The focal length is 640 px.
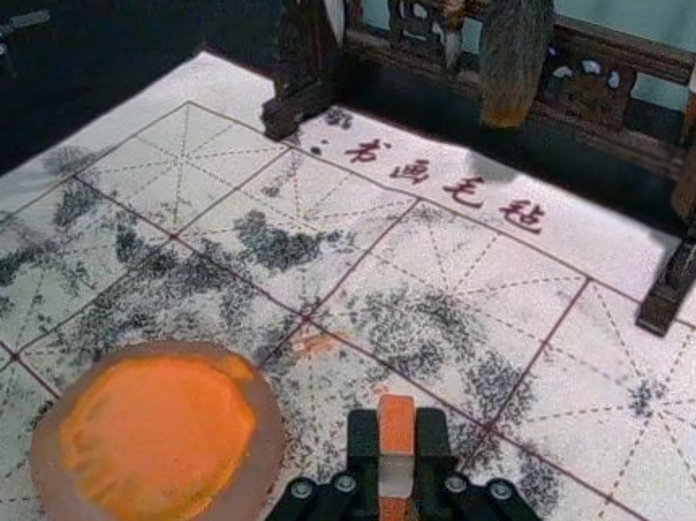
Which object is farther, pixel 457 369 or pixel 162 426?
pixel 457 369

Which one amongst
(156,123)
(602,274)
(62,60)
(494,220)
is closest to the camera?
(602,274)

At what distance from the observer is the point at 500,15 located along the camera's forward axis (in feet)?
0.86

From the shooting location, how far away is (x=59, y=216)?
0.38 metres

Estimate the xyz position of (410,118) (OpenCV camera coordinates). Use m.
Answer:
(0.041, -0.092, 0.410)

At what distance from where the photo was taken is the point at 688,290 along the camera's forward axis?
0.900ft

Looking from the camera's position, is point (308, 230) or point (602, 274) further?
point (308, 230)

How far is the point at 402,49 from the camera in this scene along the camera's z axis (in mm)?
356

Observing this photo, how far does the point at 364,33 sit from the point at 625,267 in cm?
19.9

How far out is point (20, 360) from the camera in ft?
1.01

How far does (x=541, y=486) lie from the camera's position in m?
0.24

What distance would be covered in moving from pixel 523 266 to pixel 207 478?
176mm

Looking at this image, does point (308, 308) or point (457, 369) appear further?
point (308, 308)

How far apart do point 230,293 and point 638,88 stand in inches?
11.41

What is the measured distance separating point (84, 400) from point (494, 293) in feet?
0.62

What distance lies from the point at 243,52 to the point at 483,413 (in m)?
0.35

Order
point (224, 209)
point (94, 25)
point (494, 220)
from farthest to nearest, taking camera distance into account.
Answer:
1. point (94, 25)
2. point (224, 209)
3. point (494, 220)

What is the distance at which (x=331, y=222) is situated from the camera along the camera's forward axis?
0.35m

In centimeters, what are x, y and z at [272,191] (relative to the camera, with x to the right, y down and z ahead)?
(-4.4, -4.1, 37.7)

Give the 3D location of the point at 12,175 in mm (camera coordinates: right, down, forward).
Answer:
(-215, -55, 409)

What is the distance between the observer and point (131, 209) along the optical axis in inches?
14.83

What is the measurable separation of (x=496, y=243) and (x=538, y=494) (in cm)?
12.9

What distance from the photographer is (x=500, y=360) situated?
0.926 ft
